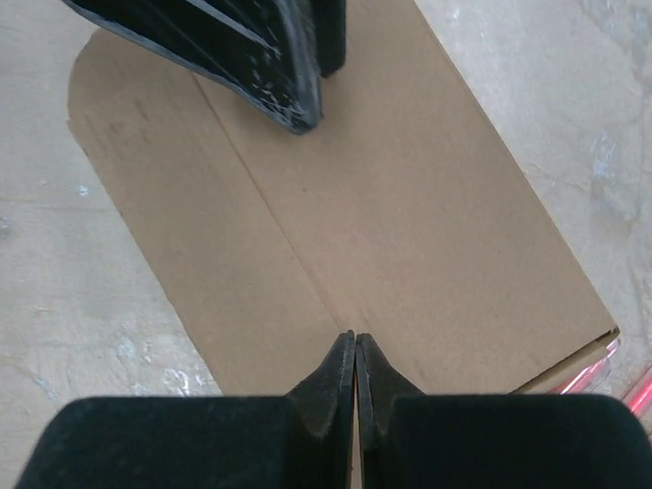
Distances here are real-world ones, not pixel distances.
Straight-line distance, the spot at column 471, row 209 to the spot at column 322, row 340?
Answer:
About 7.5 cm.
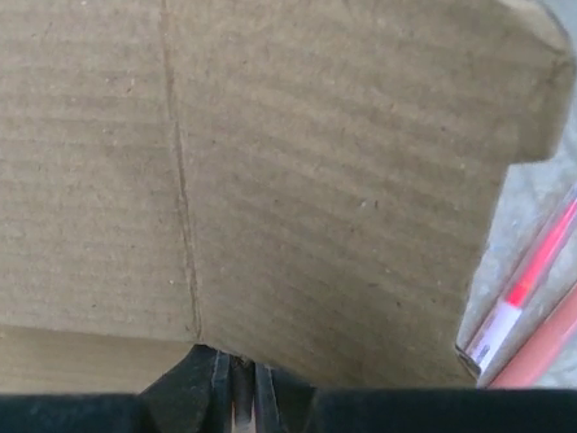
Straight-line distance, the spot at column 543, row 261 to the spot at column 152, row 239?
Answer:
About 17.5 cm.
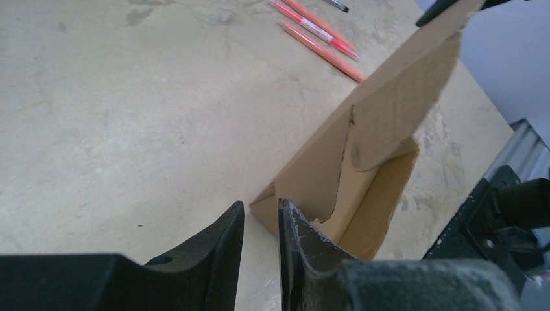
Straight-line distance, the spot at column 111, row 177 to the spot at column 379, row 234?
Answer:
About 22.5 cm.
